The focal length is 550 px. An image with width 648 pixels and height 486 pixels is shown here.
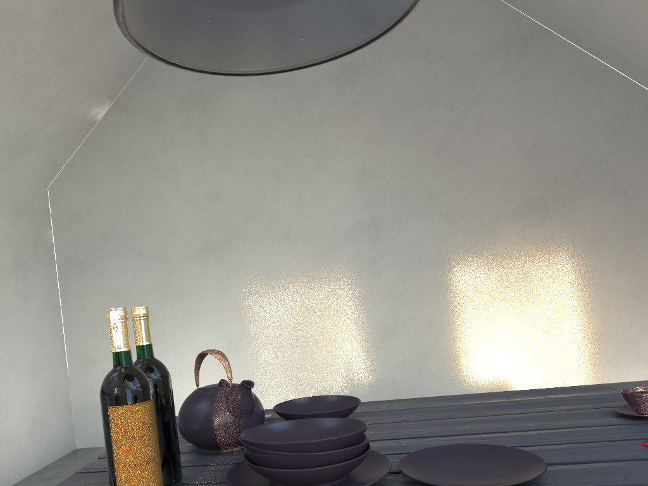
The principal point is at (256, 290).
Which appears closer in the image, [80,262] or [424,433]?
[424,433]

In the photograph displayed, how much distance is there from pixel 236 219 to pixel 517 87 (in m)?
2.46

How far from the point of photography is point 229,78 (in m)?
4.73

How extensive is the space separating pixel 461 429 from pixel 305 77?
3.98m

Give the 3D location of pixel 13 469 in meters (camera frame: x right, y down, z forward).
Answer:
(-1.78, 1.31, 4.04)

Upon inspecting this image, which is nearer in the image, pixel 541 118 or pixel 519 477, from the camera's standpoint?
pixel 519 477

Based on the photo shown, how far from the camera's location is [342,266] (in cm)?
456

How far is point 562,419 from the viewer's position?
4.05ft

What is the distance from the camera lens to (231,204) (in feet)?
15.5

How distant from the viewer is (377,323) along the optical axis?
14.8 feet

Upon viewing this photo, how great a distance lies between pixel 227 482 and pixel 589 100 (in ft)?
15.0

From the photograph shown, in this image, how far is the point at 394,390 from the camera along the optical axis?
4.49 metres

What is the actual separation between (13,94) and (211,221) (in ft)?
5.75

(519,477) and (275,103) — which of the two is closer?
(519,477)

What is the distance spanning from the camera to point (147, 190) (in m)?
4.85

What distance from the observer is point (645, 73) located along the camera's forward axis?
13.3ft

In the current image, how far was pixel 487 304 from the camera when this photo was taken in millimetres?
4373

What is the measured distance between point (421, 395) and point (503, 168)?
75.3 inches

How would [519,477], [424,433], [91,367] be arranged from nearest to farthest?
[519,477] → [424,433] → [91,367]

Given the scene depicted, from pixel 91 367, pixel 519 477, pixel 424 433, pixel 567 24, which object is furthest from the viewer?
pixel 91 367

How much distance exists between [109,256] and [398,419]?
12.9 feet

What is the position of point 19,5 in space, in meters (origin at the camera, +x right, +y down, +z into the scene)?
(-1.43, -1.75, 3.40)

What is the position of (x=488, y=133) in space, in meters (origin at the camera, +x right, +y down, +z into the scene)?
(1.86, -1.24, 4.37)
